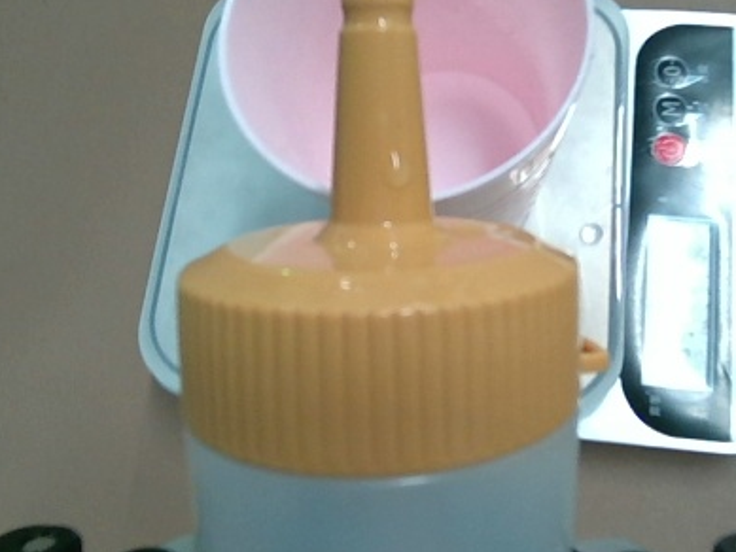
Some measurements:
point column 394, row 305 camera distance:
7 centimeters
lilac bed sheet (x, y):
No lilac bed sheet visible
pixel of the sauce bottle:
column 377, row 492
